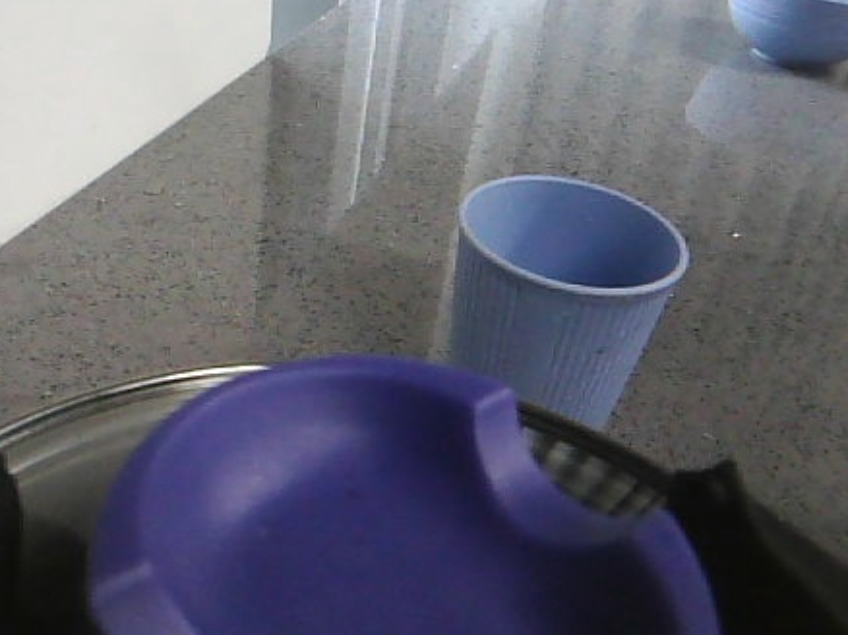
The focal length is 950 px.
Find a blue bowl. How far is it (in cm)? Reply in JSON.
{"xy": [806, 12], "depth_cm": 81.8}
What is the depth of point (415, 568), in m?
0.11
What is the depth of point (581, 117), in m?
0.72
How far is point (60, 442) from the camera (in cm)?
17.8
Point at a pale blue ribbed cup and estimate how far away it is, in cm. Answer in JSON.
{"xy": [570, 268], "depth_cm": 38.8}
